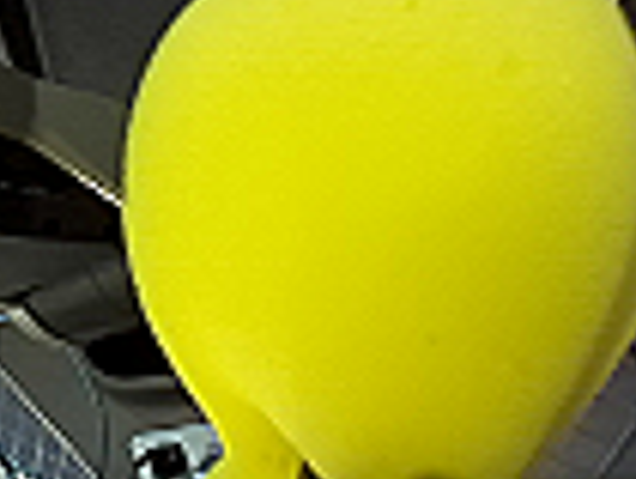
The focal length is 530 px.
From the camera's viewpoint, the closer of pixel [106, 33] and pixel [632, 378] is pixel [106, 33].
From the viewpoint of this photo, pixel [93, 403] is 0.439 metres away.
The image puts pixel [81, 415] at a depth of 0.447 metres.
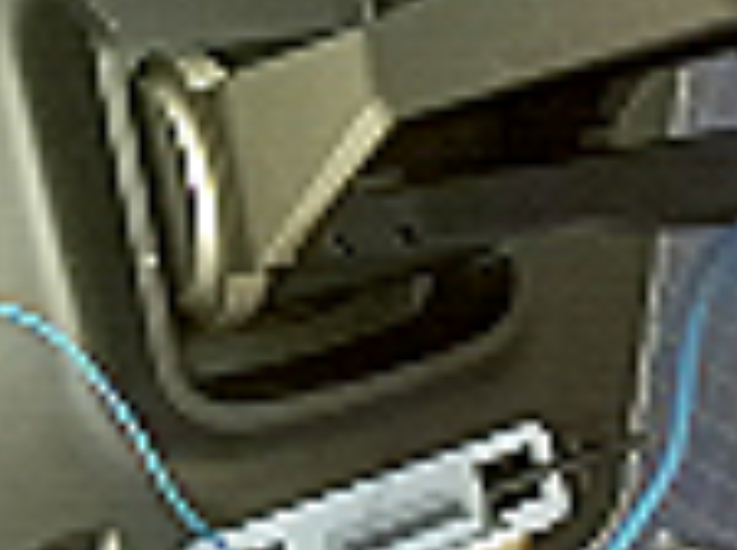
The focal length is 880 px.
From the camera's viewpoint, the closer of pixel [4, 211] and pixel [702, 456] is pixel [4, 211].
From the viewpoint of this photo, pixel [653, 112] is 0.566 metres away.
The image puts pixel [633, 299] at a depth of 0.548 metres.
